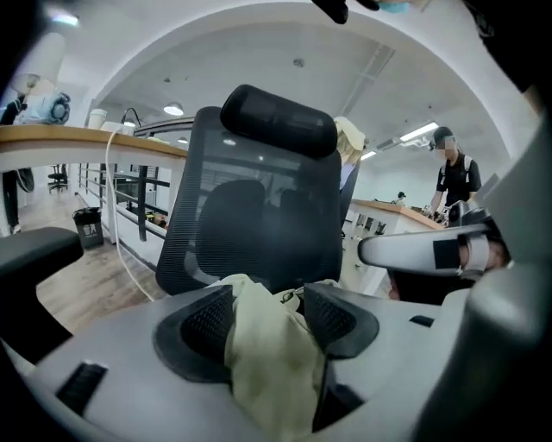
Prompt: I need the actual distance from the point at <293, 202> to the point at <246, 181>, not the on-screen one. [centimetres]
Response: 13.1

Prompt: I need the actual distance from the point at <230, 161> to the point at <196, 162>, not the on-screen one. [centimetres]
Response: 8.3

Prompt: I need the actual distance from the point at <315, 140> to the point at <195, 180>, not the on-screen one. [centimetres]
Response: 35.4

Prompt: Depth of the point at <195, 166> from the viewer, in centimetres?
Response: 26.1

